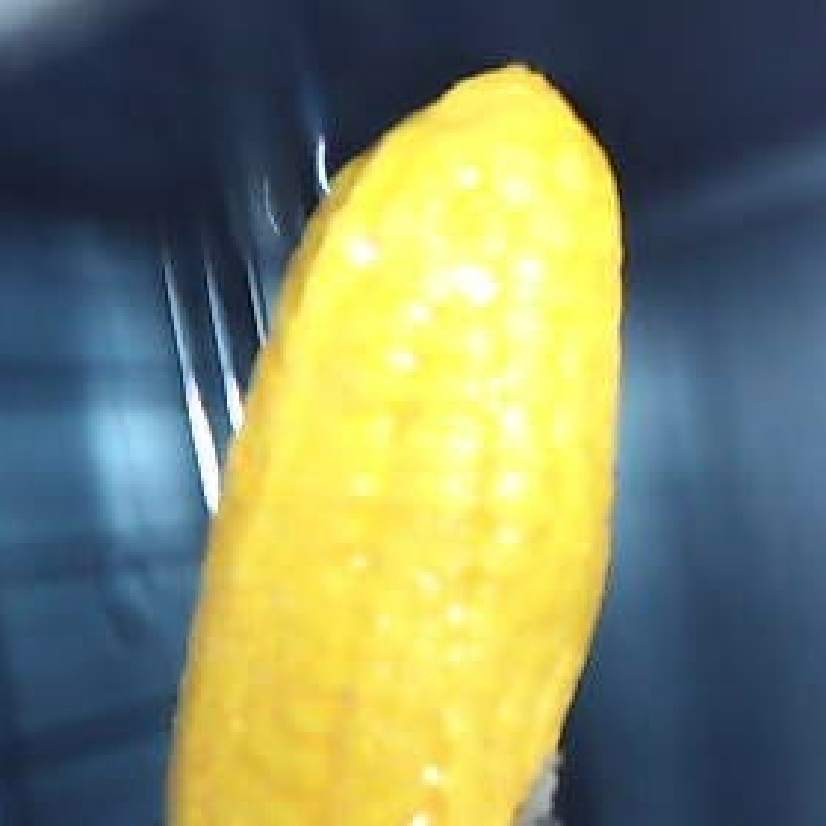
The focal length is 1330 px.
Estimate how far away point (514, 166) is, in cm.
11.3
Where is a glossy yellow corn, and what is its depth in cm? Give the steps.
Pixel: (408, 556)
Edge pixels: (186, 667), (558, 733)
Apparent size = sqrt((558 - 186)^2 + (733 - 667)^2) = 378 px
True size: about 3.4 cm
Depth = focal length * true size / apparent size = 1330 * 3.4 / 378 = 12.0 cm
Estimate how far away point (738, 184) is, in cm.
26.5
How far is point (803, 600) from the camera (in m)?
0.281
